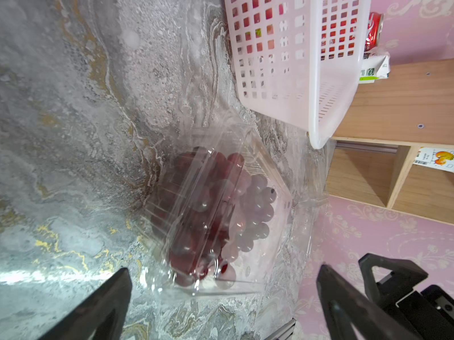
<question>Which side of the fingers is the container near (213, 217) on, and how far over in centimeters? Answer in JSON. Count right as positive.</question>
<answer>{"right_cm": -0.9}</answer>
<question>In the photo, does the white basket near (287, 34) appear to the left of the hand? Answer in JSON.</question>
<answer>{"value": false}</answer>
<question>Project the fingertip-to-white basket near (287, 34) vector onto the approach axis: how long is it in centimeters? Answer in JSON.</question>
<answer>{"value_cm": 11.8}</answer>
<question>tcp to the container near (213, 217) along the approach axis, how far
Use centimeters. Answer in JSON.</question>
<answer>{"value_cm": 4.7}</answer>
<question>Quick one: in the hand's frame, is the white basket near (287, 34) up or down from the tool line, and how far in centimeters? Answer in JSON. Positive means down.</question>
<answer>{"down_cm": -10.8}</answer>
